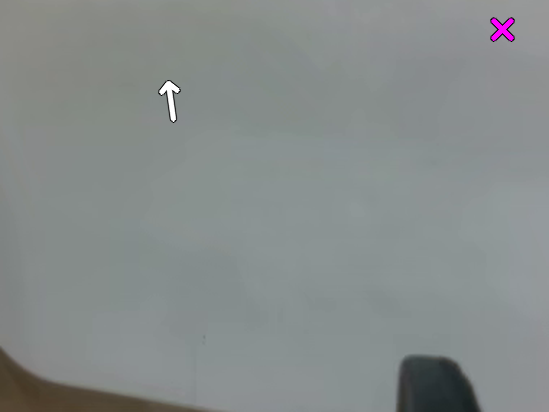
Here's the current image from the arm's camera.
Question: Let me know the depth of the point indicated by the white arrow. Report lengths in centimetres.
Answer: That's 43.9 centimetres.

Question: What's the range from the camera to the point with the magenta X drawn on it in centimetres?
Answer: I'd estimate 44.4 centimetres.

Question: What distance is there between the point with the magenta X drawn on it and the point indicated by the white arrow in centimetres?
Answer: Estimated: 16.7 centimetres.

